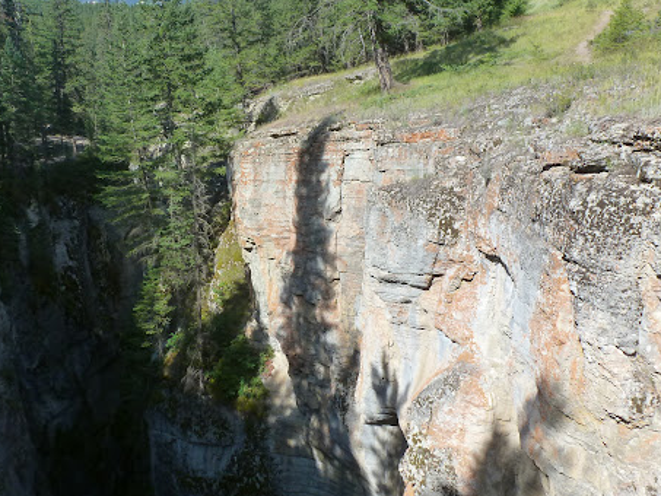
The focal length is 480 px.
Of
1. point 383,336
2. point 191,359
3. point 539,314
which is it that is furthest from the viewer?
point 191,359

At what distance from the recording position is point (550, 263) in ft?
25.0

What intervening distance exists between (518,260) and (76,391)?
23125 mm

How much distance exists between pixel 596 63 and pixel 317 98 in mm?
11830

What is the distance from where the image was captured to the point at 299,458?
16.9m

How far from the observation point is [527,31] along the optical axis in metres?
20.5

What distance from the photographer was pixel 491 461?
9.79 m

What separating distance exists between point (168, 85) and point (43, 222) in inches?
454

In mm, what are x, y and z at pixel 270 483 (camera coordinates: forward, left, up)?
(17006, 2134, -8235)

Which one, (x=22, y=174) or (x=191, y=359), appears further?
(x=22, y=174)

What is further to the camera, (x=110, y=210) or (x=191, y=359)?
(x=110, y=210)

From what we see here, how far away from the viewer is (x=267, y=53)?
27932mm

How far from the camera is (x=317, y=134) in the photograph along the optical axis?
15.0 m

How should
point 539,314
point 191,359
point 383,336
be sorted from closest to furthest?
point 539,314 < point 383,336 < point 191,359

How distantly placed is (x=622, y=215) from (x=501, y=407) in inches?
186

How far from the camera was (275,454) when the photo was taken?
17.0 m

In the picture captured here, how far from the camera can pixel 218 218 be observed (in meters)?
21.6

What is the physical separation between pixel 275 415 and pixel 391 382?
623cm

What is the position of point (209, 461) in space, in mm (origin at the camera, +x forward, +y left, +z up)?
(17650, 4481, -7836)

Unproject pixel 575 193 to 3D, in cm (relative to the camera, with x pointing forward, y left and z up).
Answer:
(713, -345, 78)

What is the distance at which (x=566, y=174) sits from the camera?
7602mm

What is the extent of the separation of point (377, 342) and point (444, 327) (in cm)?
237

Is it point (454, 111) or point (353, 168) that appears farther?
point (353, 168)
